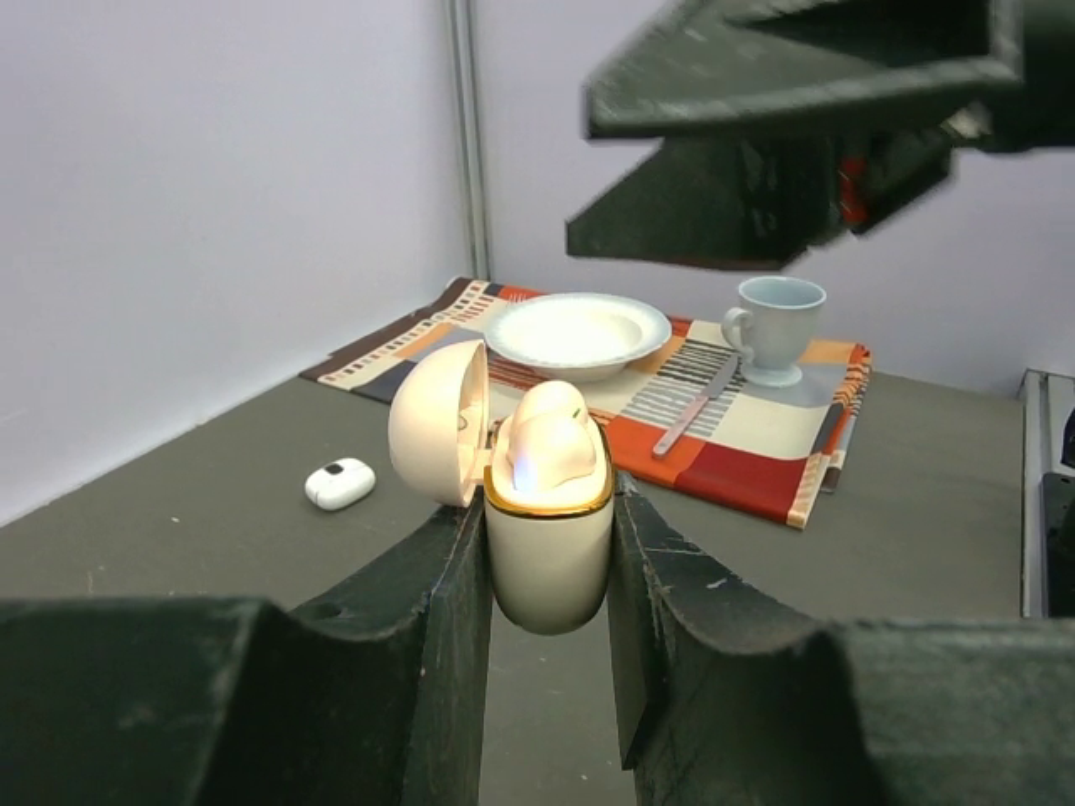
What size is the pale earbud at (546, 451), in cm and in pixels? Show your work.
True size ≈ 1.4 cm
Edges: (509, 459), (591, 442)
Size in the image = √((591 − 509)² + (459 − 442)²) = 84 px
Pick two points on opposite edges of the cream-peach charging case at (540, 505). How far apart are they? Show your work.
True size ≈ 5.2 cm
Edges: (428, 356), (603, 589)
Size in the image = √((603 − 428)² + (589 − 356)²) = 291 px
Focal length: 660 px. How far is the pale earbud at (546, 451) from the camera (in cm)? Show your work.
Depth = focal length × true size ÷ size in the image = 660 × 1.4 ÷ 84 = 11.0 cm
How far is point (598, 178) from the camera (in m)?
0.862
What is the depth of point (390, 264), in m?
0.877
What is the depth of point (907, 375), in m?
0.759
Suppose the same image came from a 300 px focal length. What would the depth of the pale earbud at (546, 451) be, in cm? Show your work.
Depth = focal length × true size ÷ size in the image = 300 × 1.4 ÷ 84 = 5.0 cm
